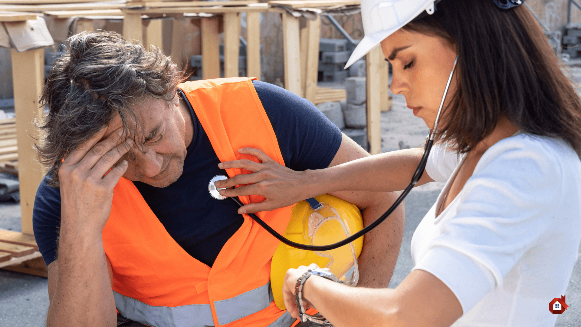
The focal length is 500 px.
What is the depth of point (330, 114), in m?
5.578
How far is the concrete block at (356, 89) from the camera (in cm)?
580.9
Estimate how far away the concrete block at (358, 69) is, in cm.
758.2
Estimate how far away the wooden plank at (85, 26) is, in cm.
486.3
